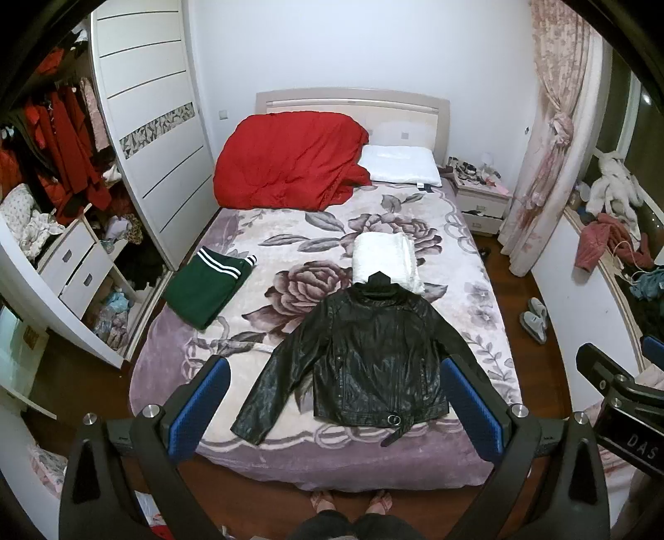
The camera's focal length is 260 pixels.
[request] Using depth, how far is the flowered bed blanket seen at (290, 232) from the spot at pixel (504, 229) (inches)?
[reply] 62.3 inches
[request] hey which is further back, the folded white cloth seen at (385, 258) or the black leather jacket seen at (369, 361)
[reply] The folded white cloth
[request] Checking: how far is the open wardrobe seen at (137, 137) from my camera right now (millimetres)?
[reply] 1017 millimetres
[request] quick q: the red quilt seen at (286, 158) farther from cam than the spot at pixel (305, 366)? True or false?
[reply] True
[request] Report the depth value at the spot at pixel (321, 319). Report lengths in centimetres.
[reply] 83.7 centimetres
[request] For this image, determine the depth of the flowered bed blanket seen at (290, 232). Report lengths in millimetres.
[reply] 1176 millimetres
